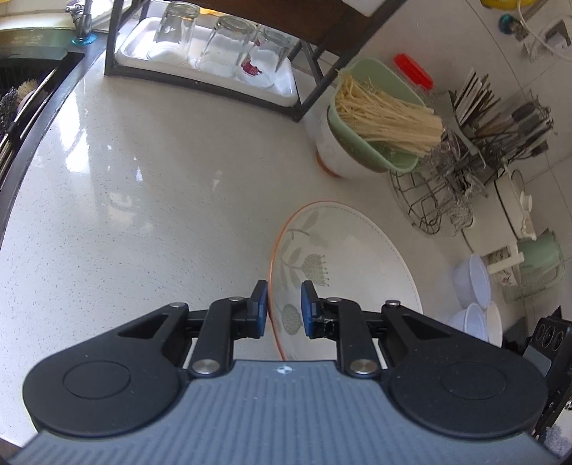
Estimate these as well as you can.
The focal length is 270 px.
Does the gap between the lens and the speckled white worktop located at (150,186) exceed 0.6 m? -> No
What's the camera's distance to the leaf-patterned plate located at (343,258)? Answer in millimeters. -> Maybe 215 mm.
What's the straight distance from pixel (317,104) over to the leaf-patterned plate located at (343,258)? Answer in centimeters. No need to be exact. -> It comes to 32 cm.
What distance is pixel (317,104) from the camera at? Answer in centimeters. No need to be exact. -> Pixel (317,104) sits about 44 cm away.
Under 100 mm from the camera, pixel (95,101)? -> No
